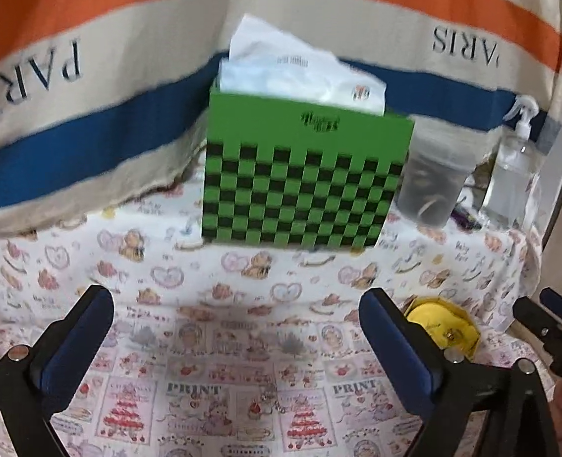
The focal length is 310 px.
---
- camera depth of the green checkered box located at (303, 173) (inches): 9.7
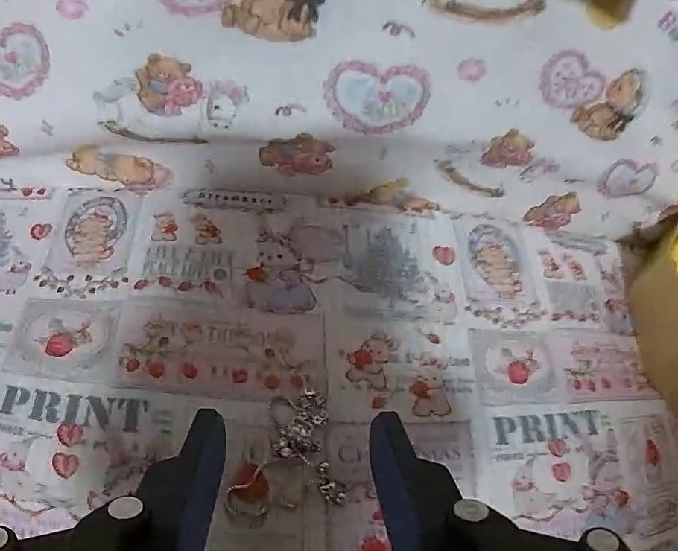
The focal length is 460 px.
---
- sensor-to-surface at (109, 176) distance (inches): 7.0
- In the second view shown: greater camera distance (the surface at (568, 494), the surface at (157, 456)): surface at (568, 494)
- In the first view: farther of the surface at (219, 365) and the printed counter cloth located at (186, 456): surface at (219, 365)
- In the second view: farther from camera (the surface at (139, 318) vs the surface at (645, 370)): surface at (645, 370)
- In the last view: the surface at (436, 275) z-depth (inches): 7.4
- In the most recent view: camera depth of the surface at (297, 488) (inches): 5.1
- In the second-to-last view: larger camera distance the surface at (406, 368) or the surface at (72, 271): surface at (72, 271)
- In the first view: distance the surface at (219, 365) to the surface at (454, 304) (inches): 14.6
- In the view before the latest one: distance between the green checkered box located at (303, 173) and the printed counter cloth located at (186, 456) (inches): 10.5
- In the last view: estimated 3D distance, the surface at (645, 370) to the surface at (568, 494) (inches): 3.4
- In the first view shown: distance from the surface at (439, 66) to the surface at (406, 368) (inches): 15.7
